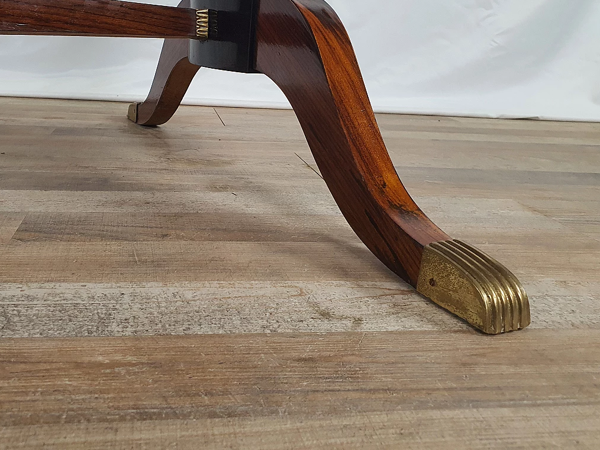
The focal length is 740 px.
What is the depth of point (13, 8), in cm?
49.4
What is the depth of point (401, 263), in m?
0.458
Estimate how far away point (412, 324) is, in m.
0.415
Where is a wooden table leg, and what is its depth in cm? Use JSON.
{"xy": [368, 164], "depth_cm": 48.1}
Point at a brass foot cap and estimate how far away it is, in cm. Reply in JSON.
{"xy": [473, 287], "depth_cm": 40.9}
